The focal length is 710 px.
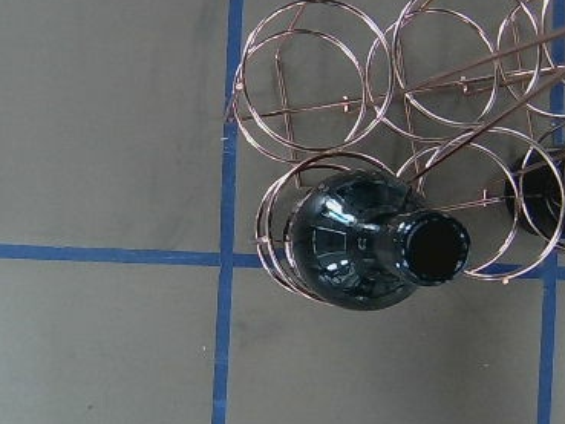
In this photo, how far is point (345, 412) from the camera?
513 mm

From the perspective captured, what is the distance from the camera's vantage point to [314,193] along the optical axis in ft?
1.214

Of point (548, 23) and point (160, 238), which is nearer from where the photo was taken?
point (160, 238)

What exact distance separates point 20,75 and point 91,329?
7.40 inches

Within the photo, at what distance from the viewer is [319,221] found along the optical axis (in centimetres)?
35.2

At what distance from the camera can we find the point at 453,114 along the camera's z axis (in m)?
0.533

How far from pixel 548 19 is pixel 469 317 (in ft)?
0.748

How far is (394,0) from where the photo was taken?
531 mm

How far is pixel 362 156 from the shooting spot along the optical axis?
0.433 metres

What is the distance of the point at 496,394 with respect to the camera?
1.732 ft

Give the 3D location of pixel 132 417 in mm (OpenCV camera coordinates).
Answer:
(-107, 147, 494)

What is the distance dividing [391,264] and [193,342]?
0.261 metres

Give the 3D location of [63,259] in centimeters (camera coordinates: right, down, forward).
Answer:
(-15.6, 3.4, 49.2)

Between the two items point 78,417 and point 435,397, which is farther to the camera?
point 435,397

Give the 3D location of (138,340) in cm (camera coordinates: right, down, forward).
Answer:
(-10.3, 9.2, 49.7)

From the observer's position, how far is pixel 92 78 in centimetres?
50.0

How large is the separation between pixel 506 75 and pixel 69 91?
315 millimetres

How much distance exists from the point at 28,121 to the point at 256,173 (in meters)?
0.167

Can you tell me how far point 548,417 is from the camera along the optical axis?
53.2cm

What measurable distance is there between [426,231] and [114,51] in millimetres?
319
